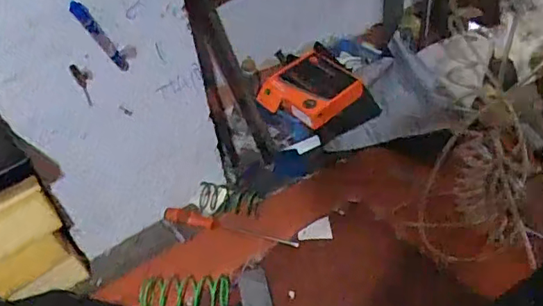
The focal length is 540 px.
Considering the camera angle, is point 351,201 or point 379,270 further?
point 351,201

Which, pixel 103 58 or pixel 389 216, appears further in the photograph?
pixel 389 216

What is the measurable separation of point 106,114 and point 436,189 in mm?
599

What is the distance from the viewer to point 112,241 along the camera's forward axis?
1.020 m

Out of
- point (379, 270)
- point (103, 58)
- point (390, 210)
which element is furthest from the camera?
point (390, 210)

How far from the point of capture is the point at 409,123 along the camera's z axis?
3.817 ft

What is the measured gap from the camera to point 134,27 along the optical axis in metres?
0.835

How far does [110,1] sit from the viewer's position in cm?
80.1

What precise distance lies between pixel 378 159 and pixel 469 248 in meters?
0.291

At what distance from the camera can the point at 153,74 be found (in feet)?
2.945

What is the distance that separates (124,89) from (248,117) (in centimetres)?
34.0

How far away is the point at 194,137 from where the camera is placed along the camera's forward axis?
3.338 feet

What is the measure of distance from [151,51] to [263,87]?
326 mm

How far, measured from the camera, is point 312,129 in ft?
3.732

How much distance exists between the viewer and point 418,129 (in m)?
1.160

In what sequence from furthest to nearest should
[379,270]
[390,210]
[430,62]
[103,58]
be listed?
[430,62], [390,210], [379,270], [103,58]

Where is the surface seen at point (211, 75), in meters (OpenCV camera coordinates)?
(-0.122, -0.158, 1.104)

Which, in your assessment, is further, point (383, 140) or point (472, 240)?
point (383, 140)

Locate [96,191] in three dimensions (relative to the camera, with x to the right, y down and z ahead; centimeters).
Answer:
(-30.6, 6.7, 95.6)

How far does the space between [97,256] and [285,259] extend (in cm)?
34.7

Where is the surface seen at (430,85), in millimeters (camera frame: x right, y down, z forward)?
(345, -146, 1161)

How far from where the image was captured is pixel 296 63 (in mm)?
1164

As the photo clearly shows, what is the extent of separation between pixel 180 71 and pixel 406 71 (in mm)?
507
